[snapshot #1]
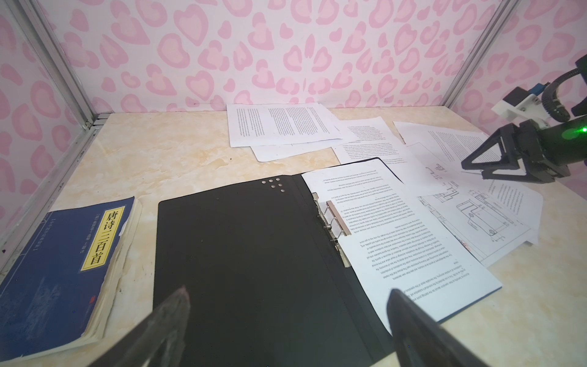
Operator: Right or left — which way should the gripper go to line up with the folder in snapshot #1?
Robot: left
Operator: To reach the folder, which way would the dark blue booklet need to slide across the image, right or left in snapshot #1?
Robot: right
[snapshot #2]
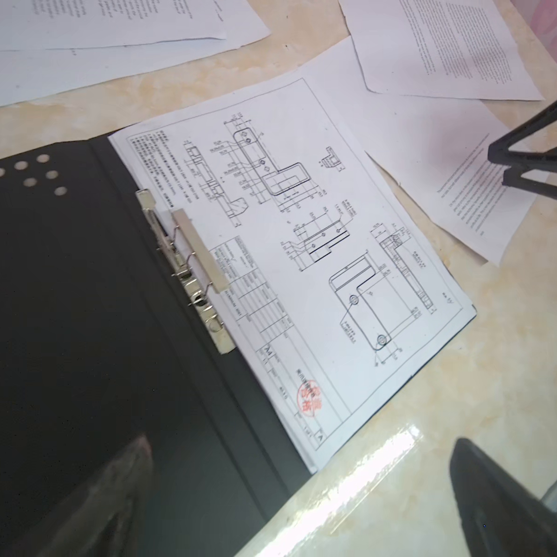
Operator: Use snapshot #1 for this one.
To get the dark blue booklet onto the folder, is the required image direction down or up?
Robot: up
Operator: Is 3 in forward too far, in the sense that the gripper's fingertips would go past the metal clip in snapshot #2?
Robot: no
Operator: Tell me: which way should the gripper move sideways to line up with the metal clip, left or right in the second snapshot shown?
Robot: left
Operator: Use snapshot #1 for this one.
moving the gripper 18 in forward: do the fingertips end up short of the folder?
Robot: no
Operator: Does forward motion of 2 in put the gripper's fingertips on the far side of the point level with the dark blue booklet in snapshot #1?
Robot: no
